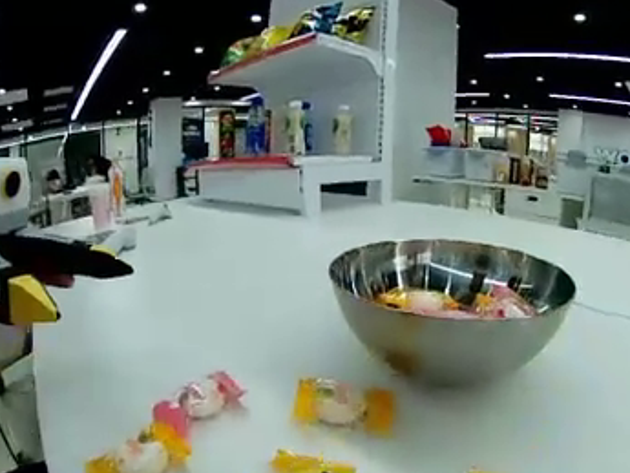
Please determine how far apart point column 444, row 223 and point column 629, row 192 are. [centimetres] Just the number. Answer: 158.5
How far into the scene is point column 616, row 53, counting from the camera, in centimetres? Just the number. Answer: 333.8
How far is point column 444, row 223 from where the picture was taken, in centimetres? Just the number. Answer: 94.9
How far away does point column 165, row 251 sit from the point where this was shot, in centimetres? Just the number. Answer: 78.6
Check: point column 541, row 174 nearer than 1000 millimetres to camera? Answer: No.
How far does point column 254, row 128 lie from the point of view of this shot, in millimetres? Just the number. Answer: 1299
